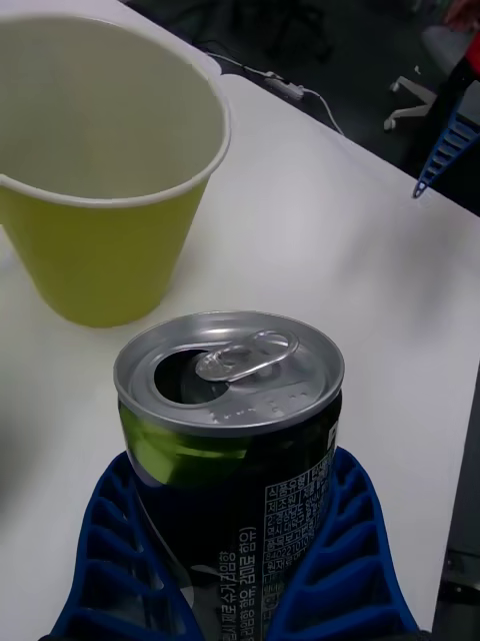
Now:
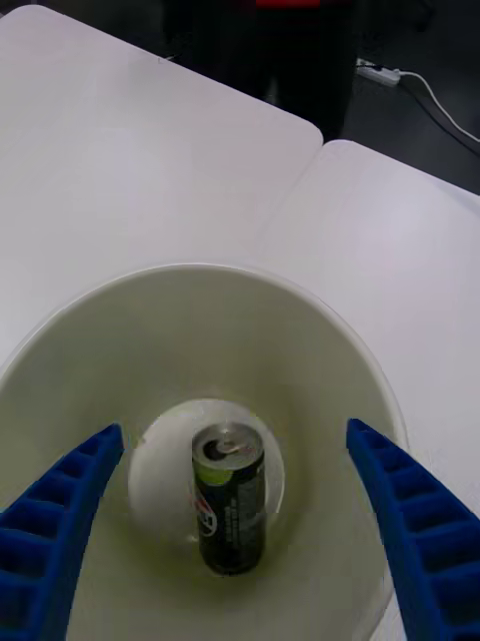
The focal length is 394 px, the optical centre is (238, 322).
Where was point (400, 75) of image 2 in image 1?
[303, 91]
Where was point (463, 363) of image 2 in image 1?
[308, 225]
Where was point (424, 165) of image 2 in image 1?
hidden
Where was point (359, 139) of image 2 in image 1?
hidden
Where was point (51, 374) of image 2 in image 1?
out of view
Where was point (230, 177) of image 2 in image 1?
hidden
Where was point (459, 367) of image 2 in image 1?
[304, 227]
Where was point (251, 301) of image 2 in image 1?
[143, 64]
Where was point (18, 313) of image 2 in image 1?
out of view
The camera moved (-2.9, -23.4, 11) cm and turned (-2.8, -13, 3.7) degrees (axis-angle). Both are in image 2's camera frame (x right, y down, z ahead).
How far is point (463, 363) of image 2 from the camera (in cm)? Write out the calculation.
Match in image 1: (308, 225)
Lens distortion: small
With the camera's turn undone = (308, 225) rotated by (2.8, 13, -3.7) degrees = (400, 189)
Disparity in y = 189 - 363 = -174 px
Pixels from centre = 189 - 322 = -133 px
Depth = (focal length × move down - pixels from centre × move ahead) / disparity = (394 × (-23.4) - (-133) × 11) / (-174) = (-9219.6 - (-1463)) / (-174) = -7756.6 / (-174) = 44.6 cm
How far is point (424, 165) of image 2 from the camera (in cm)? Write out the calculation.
Match in image 1: hidden, so can't triangulate
Depth ≈ 167.0 cm
